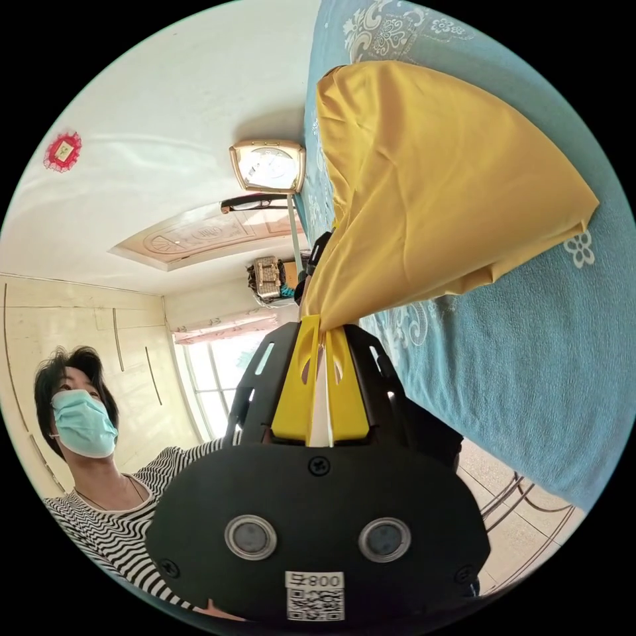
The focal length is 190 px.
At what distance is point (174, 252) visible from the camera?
1.63 meters

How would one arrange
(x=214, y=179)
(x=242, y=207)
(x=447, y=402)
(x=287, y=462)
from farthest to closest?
(x=242, y=207) → (x=214, y=179) → (x=447, y=402) → (x=287, y=462)

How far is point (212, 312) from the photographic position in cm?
294.9

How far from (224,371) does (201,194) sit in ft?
10.54

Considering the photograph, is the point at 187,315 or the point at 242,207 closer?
the point at 242,207

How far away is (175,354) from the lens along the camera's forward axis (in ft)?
9.66

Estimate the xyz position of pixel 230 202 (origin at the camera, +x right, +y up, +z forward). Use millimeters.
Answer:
(-622, 829, 1025)

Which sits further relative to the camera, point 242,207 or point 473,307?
point 242,207

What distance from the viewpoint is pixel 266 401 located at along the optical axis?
2.67 inches

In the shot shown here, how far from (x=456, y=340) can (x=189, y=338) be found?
12.664 feet

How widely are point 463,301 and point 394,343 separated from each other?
0.492 ft

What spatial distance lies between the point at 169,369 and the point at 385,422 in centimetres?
407.4

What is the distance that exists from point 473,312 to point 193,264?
2608 mm

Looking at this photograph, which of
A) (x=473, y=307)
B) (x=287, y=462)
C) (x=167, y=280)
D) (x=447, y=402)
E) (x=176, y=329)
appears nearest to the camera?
(x=287, y=462)

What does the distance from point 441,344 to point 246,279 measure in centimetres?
320.2

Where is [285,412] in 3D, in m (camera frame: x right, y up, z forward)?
(-0.014, -0.034, 0.066)

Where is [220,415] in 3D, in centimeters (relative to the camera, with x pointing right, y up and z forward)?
(-218.3, -195.7, 340.5)

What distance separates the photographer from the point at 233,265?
7.626ft

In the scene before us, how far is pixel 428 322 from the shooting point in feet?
0.62

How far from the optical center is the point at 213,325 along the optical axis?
2918 millimetres

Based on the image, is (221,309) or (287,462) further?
(221,309)

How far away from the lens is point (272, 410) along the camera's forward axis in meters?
0.07

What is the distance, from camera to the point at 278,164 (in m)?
0.70
